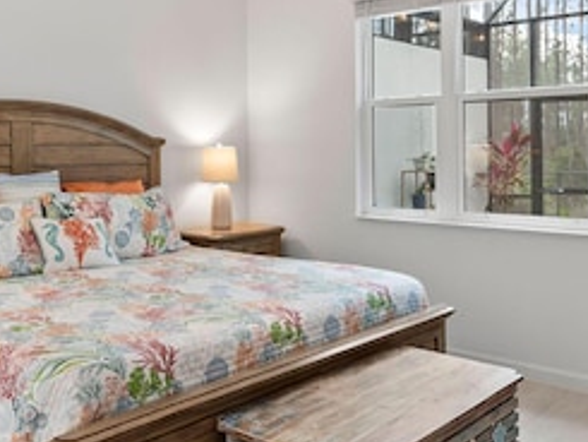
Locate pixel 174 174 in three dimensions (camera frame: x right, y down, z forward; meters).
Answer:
(-0.80, -0.32, 4.83)

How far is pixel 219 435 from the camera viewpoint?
2.22 m

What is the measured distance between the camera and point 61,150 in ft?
13.4

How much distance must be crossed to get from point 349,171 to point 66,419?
10.0 feet

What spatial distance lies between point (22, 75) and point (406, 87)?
2260 millimetres

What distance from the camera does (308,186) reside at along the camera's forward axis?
4921 mm

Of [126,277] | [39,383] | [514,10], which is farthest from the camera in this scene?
[514,10]

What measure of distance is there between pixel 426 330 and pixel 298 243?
203cm

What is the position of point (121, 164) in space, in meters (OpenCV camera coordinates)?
(-1.05, -0.35, 4.39)

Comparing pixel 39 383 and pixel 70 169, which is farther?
pixel 70 169

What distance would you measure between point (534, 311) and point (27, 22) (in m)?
3.15

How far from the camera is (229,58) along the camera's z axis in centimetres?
508

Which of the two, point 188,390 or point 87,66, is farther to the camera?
point 87,66

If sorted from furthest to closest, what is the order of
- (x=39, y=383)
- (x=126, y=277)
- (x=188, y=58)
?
(x=188, y=58)
(x=126, y=277)
(x=39, y=383)

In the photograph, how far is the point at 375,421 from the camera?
7.04 feet

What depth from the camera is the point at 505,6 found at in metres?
4.01

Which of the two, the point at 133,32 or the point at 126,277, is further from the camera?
the point at 133,32

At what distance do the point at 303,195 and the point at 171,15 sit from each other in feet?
4.85

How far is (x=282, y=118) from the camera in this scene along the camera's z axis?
5047mm

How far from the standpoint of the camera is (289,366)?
2.43 m

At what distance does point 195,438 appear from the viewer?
7.04 ft

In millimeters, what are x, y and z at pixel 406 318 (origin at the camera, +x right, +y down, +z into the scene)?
(461, 390, 3058)

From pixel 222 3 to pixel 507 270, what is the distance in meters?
2.62
